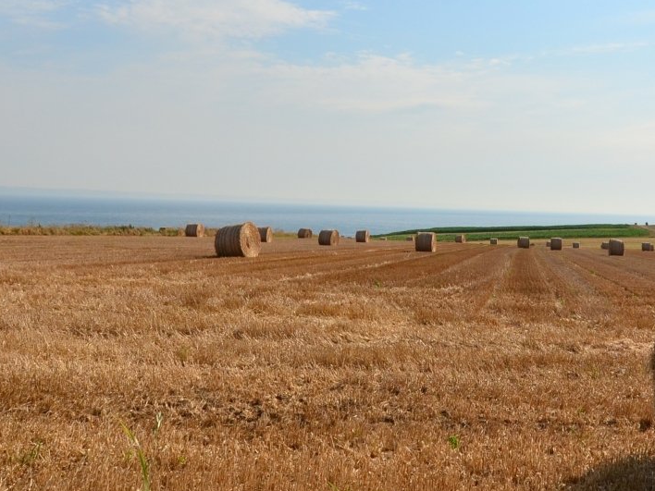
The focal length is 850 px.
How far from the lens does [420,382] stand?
9.73 m

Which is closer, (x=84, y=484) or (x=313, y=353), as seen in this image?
(x=84, y=484)

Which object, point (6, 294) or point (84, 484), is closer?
point (84, 484)

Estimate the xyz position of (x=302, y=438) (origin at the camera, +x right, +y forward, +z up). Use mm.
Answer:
(-181, 7488, -1677)

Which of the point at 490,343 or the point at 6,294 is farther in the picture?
the point at 6,294

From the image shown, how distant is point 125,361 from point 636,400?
606cm

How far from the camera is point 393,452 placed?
7033 millimetres

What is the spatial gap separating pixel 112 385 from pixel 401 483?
4.32 metres

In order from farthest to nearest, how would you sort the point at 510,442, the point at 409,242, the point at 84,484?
the point at 409,242
the point at 510,442
the point at 84,484

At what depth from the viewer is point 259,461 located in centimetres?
659

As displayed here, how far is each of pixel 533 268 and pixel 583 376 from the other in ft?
69.9

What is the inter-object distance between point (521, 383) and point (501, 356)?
1851mm

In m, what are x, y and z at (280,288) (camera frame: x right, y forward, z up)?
(-0.97, 20.53, -1.04)

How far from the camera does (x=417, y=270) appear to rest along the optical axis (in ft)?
94.7

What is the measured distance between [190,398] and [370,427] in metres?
2.12

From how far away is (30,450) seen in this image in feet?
22.9

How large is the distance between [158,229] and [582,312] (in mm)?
49944

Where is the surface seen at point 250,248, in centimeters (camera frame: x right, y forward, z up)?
(-288, 3563, -15)

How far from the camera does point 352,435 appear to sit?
24.9ft

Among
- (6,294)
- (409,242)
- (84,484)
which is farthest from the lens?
(409,242)

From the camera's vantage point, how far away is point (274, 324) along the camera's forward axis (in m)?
14.2

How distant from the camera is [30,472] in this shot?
21.4ft

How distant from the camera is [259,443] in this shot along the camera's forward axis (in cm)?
730
